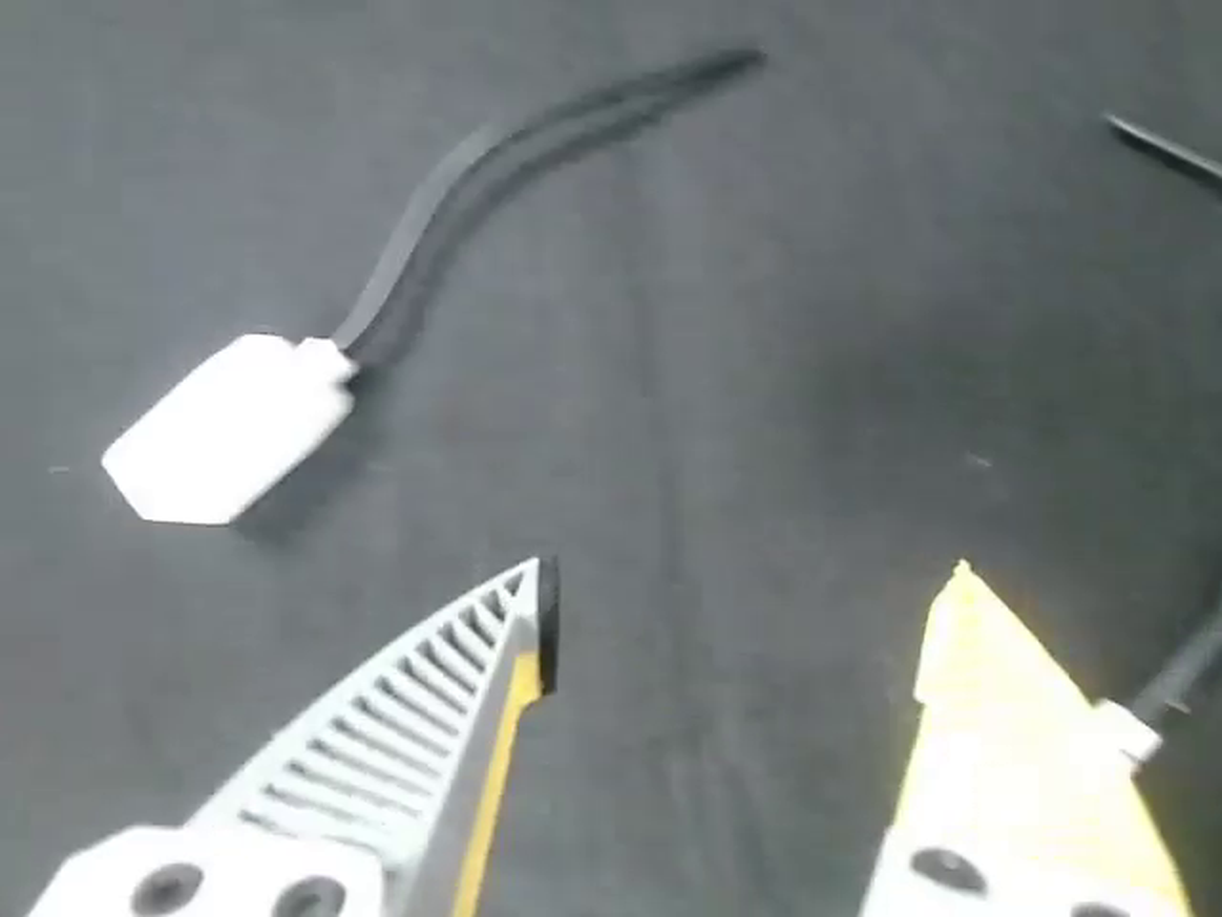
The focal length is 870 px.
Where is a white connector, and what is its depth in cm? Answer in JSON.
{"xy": [230, 432], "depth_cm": 21.1}
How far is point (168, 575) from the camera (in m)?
0.219
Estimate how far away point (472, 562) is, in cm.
20.5
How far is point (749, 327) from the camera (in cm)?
19.4
